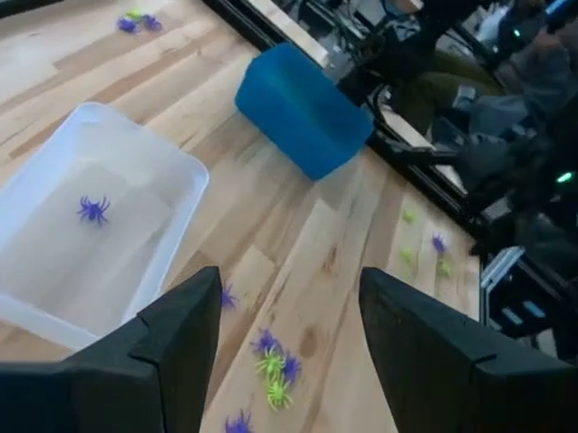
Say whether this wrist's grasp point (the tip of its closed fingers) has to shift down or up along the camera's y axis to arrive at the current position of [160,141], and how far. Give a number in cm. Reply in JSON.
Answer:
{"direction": "up", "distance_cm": 8.8}

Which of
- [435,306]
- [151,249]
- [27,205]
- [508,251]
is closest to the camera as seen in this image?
[435,306]

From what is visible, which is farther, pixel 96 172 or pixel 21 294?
pixel 96 172

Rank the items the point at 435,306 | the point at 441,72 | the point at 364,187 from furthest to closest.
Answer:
1. the point at 441,72
2. the point at 364,187
3. the point at 435,306

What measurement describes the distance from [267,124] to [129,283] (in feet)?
0.97

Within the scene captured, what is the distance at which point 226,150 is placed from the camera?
0.49 metres

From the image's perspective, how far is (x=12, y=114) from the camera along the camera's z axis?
34.5 cm

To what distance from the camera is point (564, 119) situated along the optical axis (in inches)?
15.33

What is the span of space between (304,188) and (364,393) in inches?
10.40

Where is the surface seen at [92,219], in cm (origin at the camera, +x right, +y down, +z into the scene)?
(-17.8, 0.3, 33.9)

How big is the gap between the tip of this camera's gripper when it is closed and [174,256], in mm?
283

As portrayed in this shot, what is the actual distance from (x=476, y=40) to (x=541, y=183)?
1456 mm

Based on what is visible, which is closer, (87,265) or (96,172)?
(87,265)

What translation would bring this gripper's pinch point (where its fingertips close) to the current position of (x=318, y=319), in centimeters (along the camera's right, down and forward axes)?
(3.0, 9.4, 32.4)

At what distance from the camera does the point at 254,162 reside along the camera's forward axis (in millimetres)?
508

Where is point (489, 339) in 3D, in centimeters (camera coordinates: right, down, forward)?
(3.4, 2.1, 6.9)

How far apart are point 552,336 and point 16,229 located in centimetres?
92.6

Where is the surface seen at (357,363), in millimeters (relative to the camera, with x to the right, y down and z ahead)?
(74, 162, 433)

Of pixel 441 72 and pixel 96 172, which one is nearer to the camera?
pixel 96 172

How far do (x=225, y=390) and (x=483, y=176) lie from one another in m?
0.33

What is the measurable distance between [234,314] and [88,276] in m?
0.14

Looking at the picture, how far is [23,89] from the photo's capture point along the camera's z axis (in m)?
0.36

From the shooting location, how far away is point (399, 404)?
3.34 inches

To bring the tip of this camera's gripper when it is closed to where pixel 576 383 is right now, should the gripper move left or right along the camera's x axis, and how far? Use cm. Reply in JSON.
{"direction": "right", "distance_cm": 3.0}

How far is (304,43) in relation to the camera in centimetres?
76.0

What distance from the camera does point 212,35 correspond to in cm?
60.3

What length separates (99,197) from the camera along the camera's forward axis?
353 mm
